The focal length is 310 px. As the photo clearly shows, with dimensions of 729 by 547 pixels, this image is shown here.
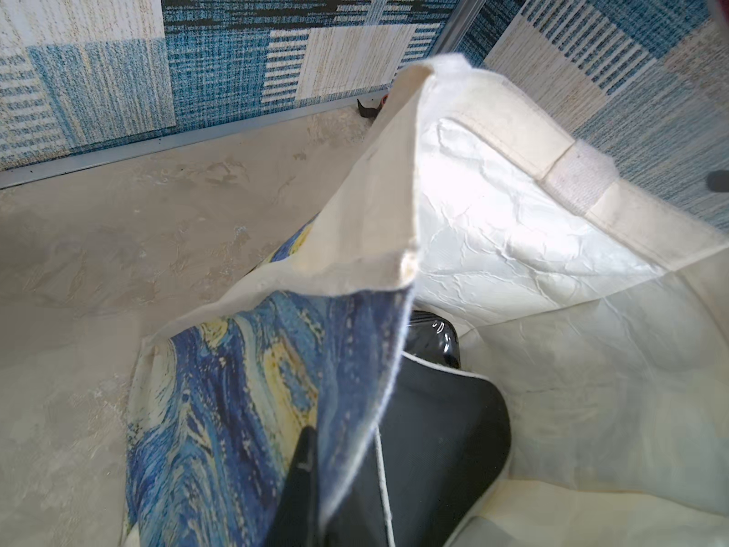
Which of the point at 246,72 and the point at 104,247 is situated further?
the point at 246,72

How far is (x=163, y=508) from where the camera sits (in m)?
0.186

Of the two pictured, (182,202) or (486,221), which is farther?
(182,202)

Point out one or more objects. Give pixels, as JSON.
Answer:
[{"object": "black paddle case", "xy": [438, 425]}]

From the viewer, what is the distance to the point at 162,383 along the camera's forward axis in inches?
9.56

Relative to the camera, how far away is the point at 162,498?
18.7cm

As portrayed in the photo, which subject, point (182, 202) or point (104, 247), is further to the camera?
point (182, 202)

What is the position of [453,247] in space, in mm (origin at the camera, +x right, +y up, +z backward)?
(64, 18, -240)

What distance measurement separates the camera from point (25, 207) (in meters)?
0.269

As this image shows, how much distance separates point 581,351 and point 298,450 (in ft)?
0.941

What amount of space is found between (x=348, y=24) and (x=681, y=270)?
499 mm

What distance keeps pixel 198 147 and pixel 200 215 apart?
0.349ft

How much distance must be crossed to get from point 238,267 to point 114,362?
0.483 feet

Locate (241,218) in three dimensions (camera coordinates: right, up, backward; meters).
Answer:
(-0.158, 0.066, -0.371)

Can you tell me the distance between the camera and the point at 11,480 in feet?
0.655

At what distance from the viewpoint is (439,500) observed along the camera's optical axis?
0.983 ft

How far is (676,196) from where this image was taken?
21.93 inches

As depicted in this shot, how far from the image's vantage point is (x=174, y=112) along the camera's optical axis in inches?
15.01
